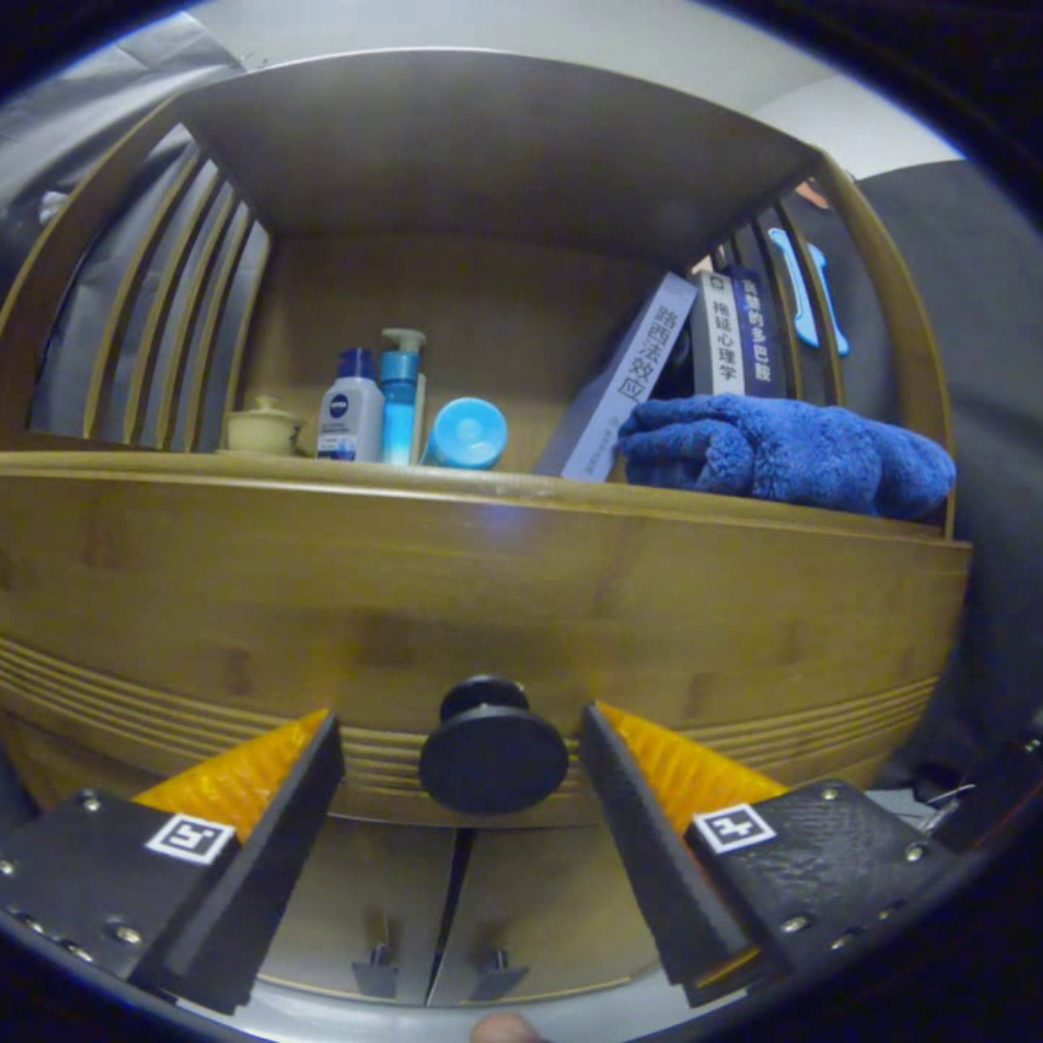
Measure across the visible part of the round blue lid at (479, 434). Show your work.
True span ≈ 3.0 cm
Endpoints: (431, 429), (506, 437)
Span in pixels = √((506 - 431)² + (437 - 429)²) = 75 px
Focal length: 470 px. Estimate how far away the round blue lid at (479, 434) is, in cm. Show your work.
Depth = focal length · true span / span in pixels = 470 · 3.0 / 75 = 18.8 cm
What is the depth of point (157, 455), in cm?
13.7
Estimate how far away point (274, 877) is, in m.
0.066
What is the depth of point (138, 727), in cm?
13.7
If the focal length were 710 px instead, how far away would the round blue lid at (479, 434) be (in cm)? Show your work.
Depth = focal length · true span / span in pixels = 710 · 3.0 / 75 = 28.4 cm
